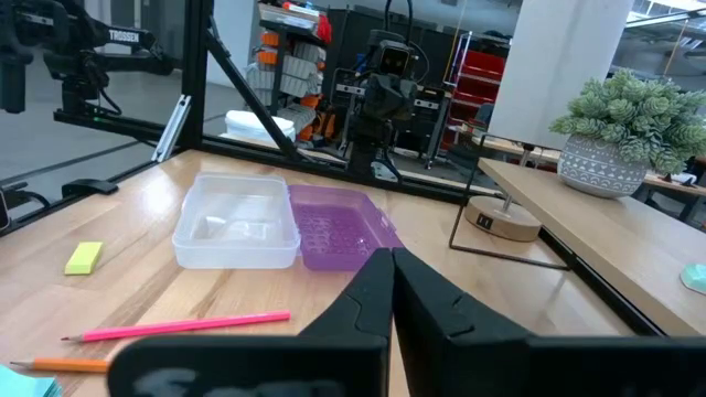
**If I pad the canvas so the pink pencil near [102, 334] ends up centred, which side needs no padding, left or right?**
right

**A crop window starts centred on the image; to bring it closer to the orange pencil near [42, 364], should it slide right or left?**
left

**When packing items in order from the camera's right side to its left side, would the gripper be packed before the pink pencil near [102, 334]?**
yes

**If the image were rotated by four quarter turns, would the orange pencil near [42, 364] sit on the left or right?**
left

